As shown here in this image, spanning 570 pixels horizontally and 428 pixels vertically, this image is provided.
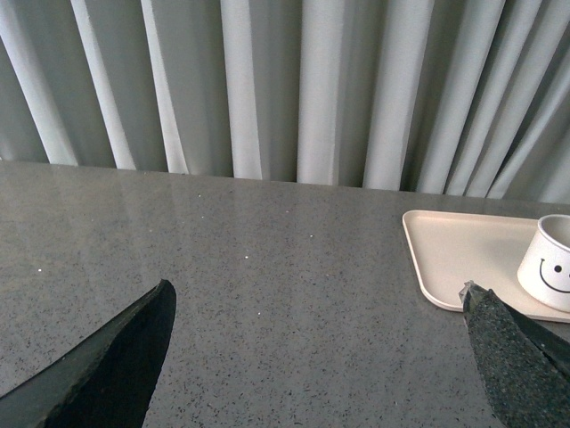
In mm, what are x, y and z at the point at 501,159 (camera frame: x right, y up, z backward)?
(379, 105, -613)

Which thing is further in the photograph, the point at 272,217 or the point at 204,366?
the point at 272,217

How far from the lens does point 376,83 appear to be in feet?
1.955

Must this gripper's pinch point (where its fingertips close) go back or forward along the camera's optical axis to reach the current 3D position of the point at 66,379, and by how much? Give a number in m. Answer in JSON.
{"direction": "back", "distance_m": 0.039}

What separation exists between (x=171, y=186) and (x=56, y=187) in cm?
21.8

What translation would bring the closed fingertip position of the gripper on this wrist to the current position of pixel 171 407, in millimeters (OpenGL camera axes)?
(-108, -143, -208)

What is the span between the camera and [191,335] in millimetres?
376

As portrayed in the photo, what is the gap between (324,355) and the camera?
358mm

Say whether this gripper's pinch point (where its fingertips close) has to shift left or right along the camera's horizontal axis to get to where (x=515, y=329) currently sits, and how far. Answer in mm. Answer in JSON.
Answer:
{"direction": "right", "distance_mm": 42}

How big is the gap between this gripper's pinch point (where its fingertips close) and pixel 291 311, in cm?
31.8

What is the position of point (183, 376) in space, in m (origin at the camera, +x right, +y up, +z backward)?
(-0.095, -0.149, -0.335)

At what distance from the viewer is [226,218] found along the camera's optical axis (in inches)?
22.84

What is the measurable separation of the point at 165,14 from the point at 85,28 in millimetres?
139

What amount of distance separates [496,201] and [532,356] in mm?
671

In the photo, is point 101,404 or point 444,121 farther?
point 444,121

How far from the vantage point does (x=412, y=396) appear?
12.73 inches

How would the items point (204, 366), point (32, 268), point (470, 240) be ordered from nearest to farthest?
1. point (204, 366)
2. point (32, 268)
3. point (470, 240)

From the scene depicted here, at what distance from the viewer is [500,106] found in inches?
22.26

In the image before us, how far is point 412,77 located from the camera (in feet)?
1.827

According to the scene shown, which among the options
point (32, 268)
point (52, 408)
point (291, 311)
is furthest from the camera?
point (32, 268)

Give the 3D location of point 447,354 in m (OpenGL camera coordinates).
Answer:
(0.168, -0.138, -0.362)

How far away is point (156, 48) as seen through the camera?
56.4 centimetres

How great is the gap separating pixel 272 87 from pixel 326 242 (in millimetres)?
288

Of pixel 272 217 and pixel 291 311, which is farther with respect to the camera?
pixel 272 217

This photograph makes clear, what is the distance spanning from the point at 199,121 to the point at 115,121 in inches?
6.28

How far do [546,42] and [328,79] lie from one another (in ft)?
1.018

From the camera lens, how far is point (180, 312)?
1.326 feet
